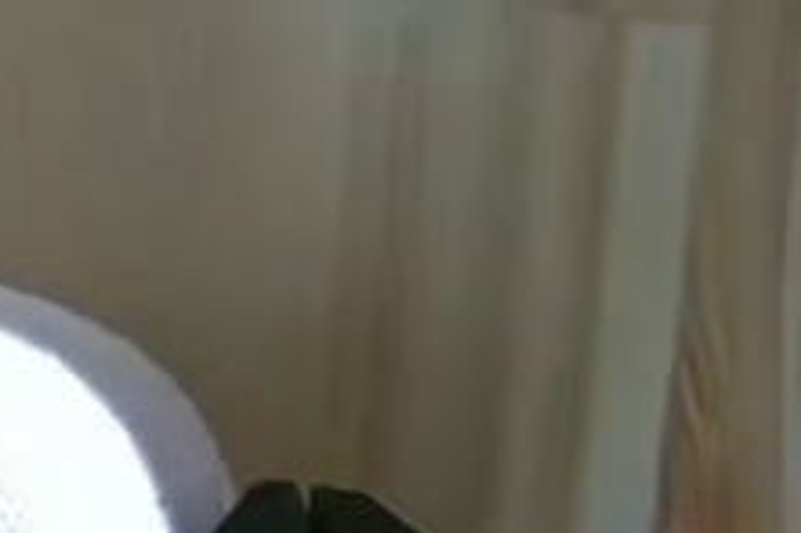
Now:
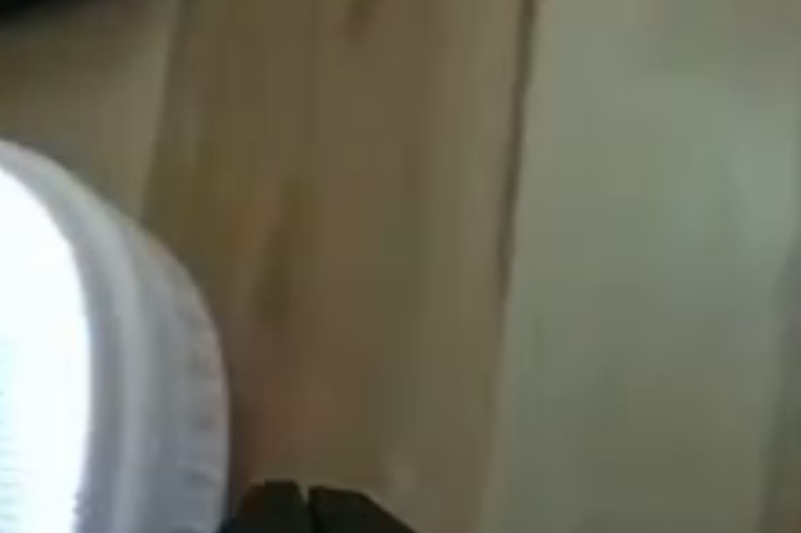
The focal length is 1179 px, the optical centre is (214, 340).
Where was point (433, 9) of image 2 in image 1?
out of view
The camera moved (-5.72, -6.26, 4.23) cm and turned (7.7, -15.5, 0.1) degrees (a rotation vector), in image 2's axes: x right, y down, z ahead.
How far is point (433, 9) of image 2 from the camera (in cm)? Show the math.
Same point in image 1: out of view, so can't triangulate
Depth by eye ≈ 13.5 cm
